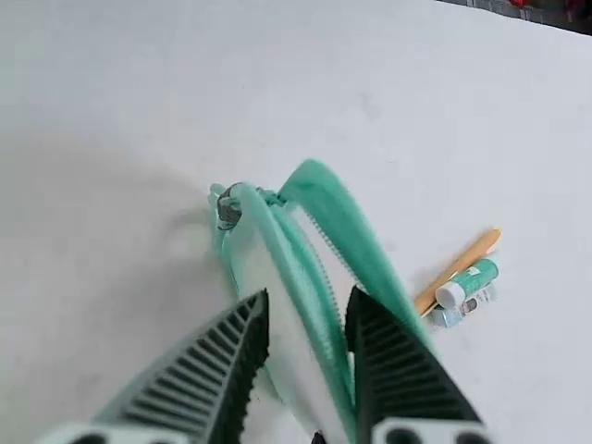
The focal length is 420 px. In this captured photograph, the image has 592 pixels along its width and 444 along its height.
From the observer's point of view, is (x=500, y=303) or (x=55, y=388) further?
(x=500, y=303)

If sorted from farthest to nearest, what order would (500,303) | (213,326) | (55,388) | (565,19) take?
1. (565,19)
2. (500,303)
3. (55,388)
4. (213,326)

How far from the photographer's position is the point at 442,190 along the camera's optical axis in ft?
1.252

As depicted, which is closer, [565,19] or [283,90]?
[283,90]

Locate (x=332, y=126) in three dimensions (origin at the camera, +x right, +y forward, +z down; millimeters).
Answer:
(31, 360, -84)

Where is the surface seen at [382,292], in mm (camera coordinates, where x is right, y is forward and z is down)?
(26, 125, 21)

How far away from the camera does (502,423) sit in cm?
35.4

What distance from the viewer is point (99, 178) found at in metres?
0.294

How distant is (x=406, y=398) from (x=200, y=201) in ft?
0.820

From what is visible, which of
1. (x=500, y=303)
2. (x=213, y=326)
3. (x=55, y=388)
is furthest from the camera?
(x=500, y=303)

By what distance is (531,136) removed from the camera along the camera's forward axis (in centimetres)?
42.7

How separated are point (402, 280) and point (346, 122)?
144mm

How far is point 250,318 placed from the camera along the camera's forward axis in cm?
11.7

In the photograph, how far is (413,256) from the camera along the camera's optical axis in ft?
1.178

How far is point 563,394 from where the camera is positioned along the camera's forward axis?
379mm

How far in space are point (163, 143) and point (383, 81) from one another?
206 millimetres

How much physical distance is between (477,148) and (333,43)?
0.170 meters

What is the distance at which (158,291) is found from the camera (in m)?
0.291

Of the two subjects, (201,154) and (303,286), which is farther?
(201,154)

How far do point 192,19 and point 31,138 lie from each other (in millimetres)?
153

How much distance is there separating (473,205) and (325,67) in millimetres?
185

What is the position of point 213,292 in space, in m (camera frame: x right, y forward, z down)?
(-0.061, 0.302, 0.050)

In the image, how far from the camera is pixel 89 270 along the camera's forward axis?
0.281m
